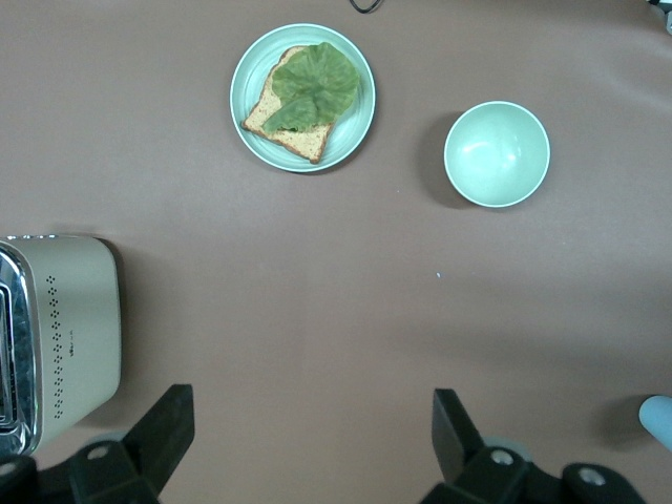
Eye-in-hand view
Am I to the right of the toaster at [59, 286], meaning I should slide left? Write 1 for yes and 0 for no.

1

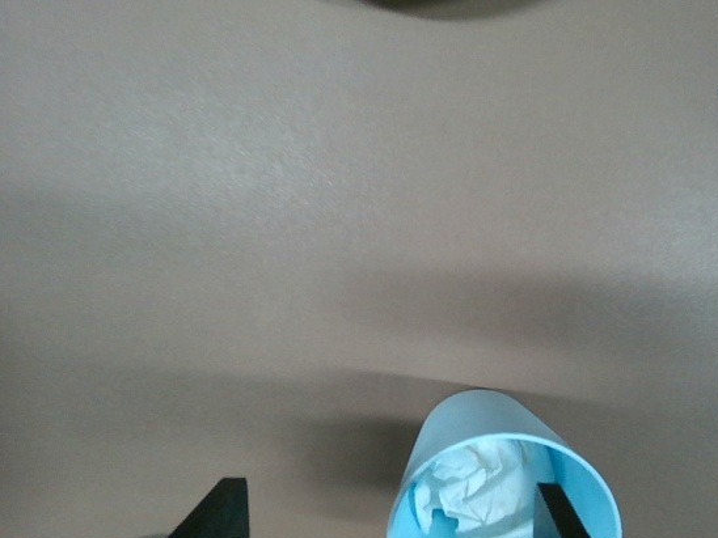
Am I to the right of the white paper at [481, 483], meaning I should slide left? Write 1 for yes and 0 for no.

0

